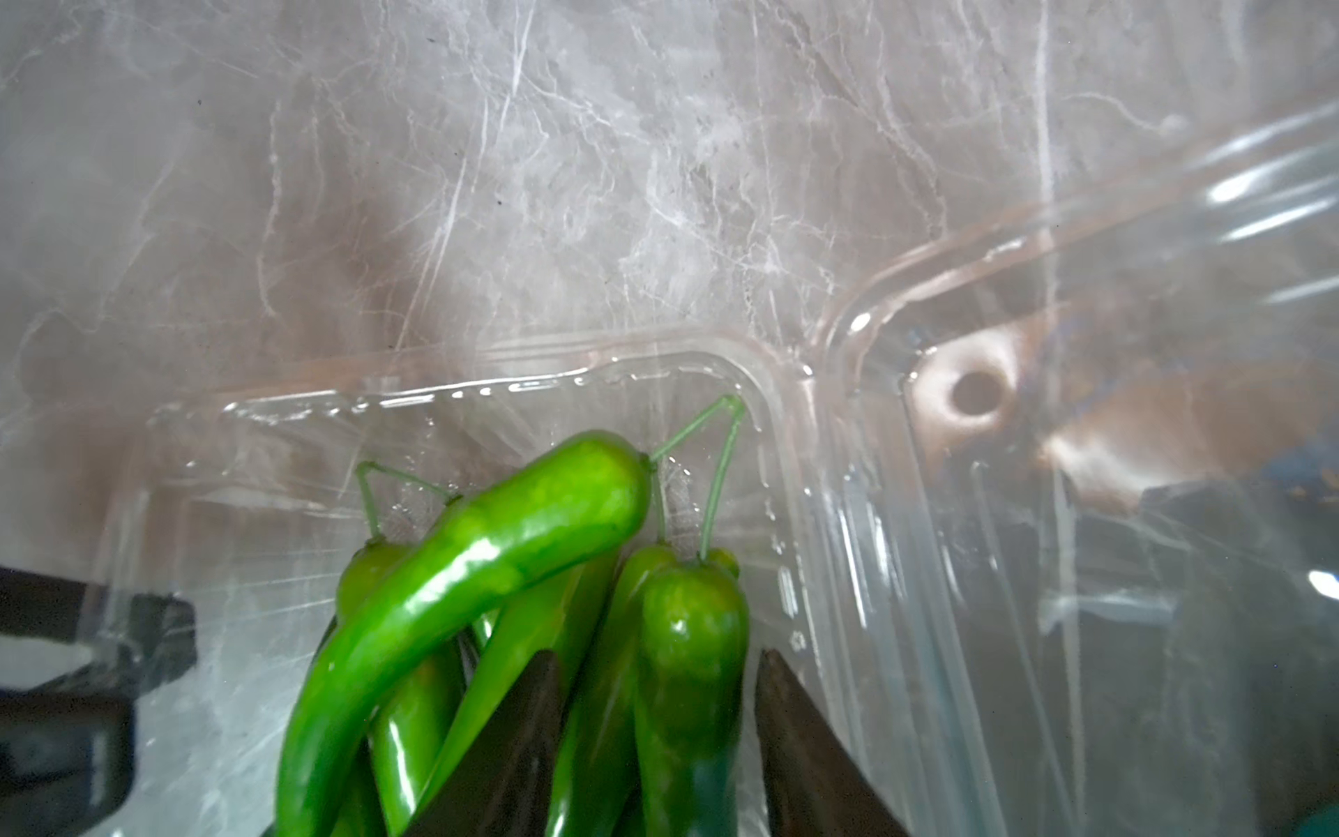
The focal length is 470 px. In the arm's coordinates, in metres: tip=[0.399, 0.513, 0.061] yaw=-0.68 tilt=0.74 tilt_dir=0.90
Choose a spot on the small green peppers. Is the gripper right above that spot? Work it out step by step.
Small green peppers: at (494, 549)
Spot straight below the gripper: (659, 678)
Offset right in the image ≈ -0.032 m
Offset up in the image ≈ 0.023 m
Image right, in the arm's axes = (cos(yaw), sin(yaw)) = (cos(-0.68), sin(-0.68)) = (0.778, -0.629)
Image up, in the arm's axes = (-sin(yaw), cos(yaw)) = (0.629, 0.778)
Move = offset right · image right + offset up · image up = -0.032 · (0.778, -0.629) + 0.023 · (0.629, 0.778) = (-0.010, 0.038) m
Goal = tip + move = (0.399, 0.513) + (-0.010, 0.038) = (0.389, 0.551) m
Length of the move = √((-0.010)² + 0.038²) = 0.039 m
Lined up (within 0.02 m)? 0.039 ≥ 0.02, so no
